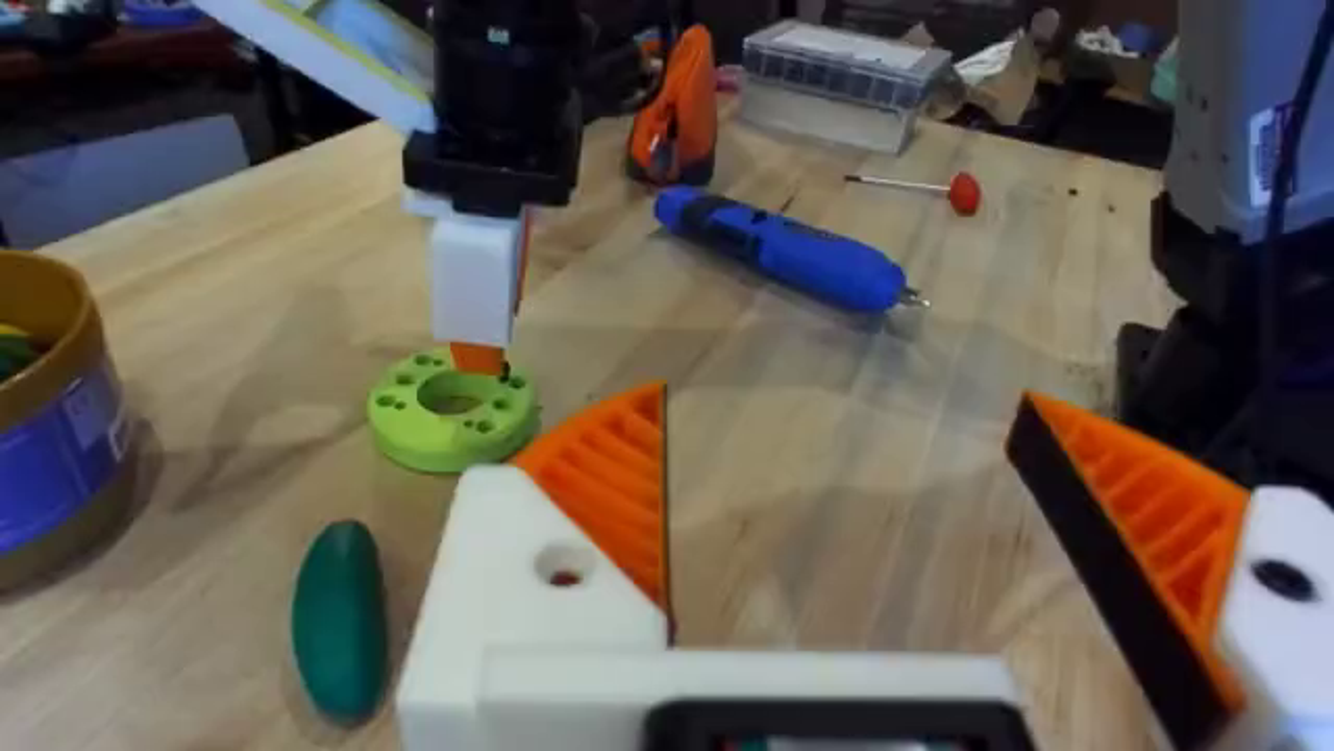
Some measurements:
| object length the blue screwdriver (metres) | 0.220 |
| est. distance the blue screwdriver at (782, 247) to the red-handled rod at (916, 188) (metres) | 0.262 |
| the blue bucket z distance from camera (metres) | 0.295 |
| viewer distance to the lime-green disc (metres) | 0.425 |
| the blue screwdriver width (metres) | 0.045 |
